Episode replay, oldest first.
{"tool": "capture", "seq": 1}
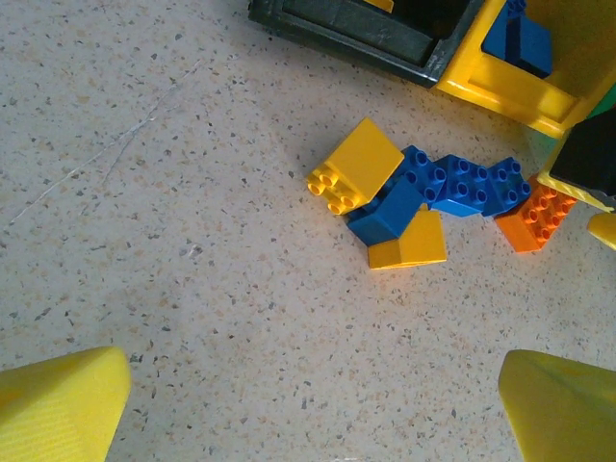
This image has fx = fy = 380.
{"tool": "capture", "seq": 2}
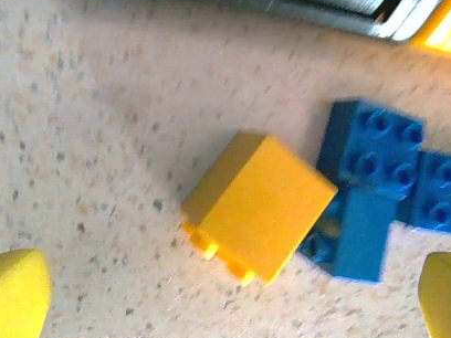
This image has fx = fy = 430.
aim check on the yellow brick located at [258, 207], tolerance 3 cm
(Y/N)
Y
